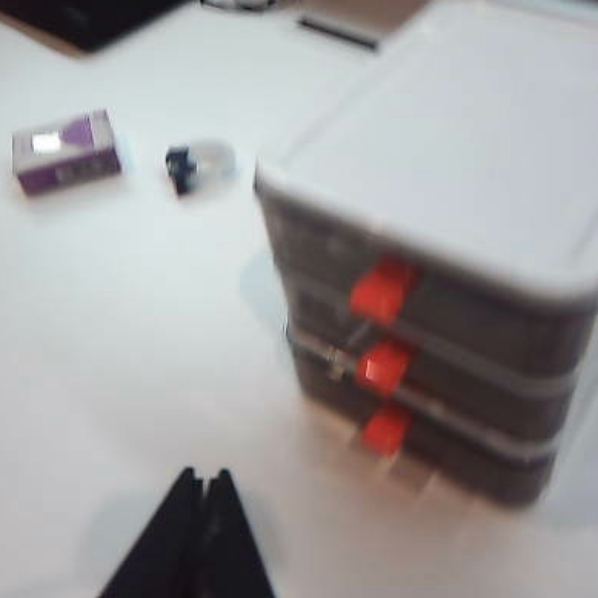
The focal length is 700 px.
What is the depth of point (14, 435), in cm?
37.6
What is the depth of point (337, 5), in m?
0.695
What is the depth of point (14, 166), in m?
0.519
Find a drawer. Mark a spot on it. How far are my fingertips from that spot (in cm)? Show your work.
Where the fingertips would meet: at (207, 499), depth ≈ 9.6 cm
Drawer: at (495, 154), depth ≈ 25.3 cm
Forward = object depth - fingertip depth = 25.3 - 9.6 = 15.7 cm
Right of the fingertips ≈ 8.9 cm
Down from the fingertips ≈ -6.3 cm
Straight-line distance = sqrt(forward^2 + right^2 + down^2) = sqrt(15.7^2 + 8.9^2 + (-6.3)^2) = 19.1 cm
